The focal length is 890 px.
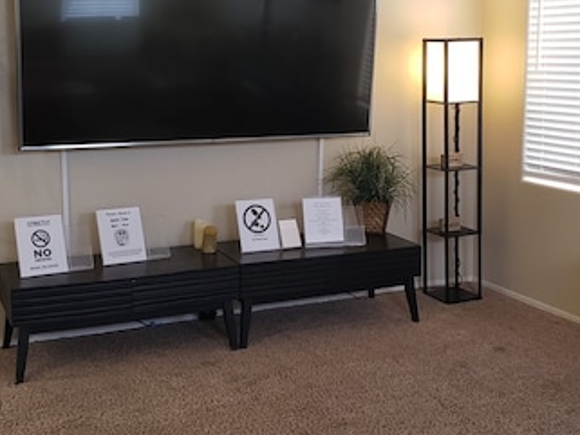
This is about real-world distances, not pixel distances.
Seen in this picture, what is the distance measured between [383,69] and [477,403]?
205 cm

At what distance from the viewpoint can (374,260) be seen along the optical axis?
4.43m

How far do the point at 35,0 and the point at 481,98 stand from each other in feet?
7.98

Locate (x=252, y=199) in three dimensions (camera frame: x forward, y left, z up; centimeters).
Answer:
(462, 19, 9)

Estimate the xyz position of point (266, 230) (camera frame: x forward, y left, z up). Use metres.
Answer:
(4.48, 0.12, -0.06)

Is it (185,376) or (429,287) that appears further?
(429,287)

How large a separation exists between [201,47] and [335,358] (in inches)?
62.5

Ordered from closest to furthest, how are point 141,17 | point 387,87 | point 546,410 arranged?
point 546,410 < point 141,17 < point 387,87

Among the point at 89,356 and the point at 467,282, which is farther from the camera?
the point at 467,282

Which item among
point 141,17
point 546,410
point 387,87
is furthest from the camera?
point 387,87

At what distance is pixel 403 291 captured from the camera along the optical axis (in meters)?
5.06

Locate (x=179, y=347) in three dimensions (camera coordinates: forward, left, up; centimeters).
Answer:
(424, 51, -61)

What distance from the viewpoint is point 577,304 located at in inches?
178

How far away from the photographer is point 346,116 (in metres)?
4.70

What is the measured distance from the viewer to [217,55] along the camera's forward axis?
4301 millimetres

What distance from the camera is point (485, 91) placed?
506cm

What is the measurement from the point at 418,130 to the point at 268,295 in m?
1.42

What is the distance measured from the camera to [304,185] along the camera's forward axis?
4.79 meters

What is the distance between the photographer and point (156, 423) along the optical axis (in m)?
3.42

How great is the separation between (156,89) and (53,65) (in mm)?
480

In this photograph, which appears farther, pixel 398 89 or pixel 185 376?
pixel 398 89

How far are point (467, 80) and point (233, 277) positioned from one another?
5.50 ft

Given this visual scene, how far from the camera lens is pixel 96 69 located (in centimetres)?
406
